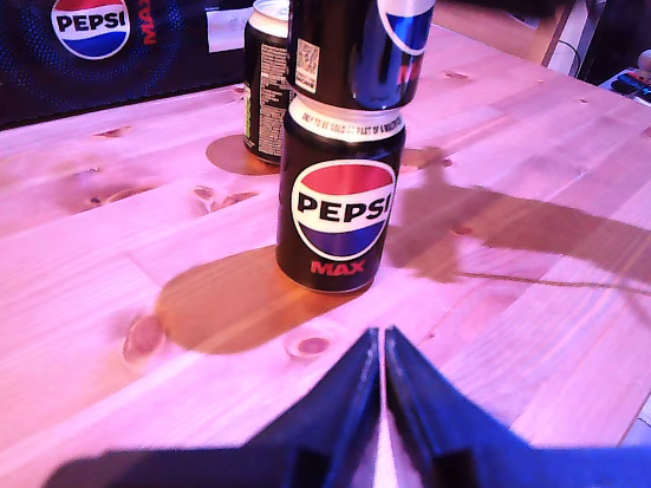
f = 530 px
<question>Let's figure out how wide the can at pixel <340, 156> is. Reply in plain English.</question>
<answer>Close to 59 mm.</answer>
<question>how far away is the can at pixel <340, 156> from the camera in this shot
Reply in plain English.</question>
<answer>I'd estimate 252 mm.</answer>
